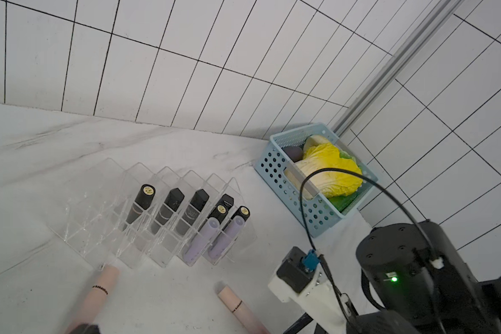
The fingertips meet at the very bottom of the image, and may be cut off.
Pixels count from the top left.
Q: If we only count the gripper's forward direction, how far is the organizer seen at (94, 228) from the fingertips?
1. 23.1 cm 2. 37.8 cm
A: 1
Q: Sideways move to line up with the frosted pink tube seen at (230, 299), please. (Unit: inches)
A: 0.5 in to the right
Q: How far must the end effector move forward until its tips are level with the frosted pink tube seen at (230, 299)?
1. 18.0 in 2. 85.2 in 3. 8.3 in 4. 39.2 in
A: 3
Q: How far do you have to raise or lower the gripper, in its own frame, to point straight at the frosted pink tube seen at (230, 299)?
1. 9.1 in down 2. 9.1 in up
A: 1
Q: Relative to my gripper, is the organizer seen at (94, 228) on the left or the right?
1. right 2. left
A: 2
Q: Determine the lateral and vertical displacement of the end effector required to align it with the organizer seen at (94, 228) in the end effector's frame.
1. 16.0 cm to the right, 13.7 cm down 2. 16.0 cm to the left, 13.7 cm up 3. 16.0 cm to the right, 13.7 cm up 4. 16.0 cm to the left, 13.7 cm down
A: 4
